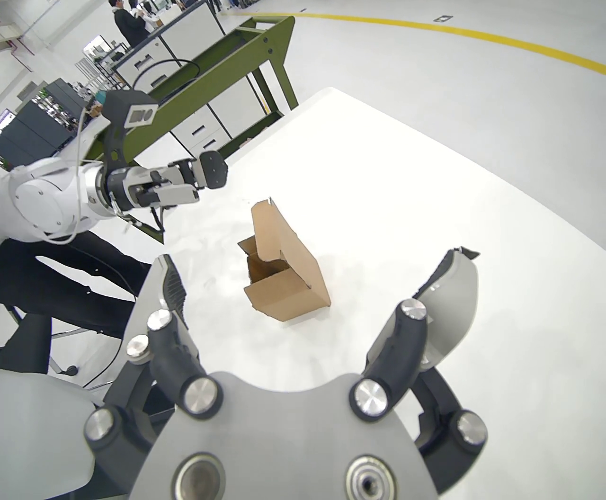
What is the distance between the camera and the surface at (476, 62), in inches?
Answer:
Depth: 50.5 in.
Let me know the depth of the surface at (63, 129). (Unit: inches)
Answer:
About 154.5 in.
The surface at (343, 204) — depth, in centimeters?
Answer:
About 39.6 cm.
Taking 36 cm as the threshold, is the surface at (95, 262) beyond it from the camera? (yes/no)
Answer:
yes
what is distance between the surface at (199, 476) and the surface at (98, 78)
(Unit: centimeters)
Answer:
Roughly 667.0 cm in a straight line.
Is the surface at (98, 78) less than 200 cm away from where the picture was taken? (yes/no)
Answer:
no
